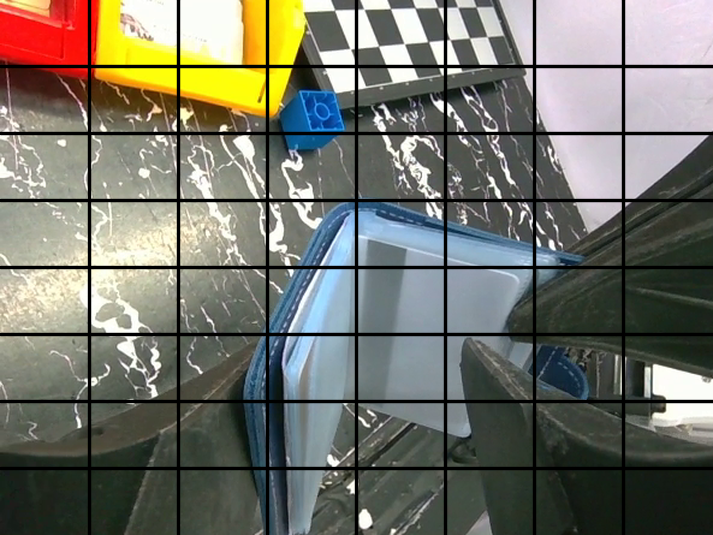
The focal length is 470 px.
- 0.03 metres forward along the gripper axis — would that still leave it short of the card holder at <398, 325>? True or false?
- False.
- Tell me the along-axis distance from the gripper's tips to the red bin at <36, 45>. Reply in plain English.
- In the pointing direction, the distance still to close between the jaws and the red bin at <36, 45> is 0.191 metres.
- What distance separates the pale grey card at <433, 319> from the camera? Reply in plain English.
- The pale grey card at <433, 319> appears at a camera distance of 0.155 metres.
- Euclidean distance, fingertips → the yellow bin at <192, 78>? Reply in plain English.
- Straight-line range from the fingertips to the yellow bin at <192, 78>: 0.254 metres.
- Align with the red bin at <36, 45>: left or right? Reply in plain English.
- The red bin at <36, 45> lies to the gripper's left.
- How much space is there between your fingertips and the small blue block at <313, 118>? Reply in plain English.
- From the end effector fingertips to the small blue block at <313, 118> it is 0.266 metres.
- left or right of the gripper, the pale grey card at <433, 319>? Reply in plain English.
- Aligning the TCP with the pale grey card at <433, 319> requires a shift to the right.
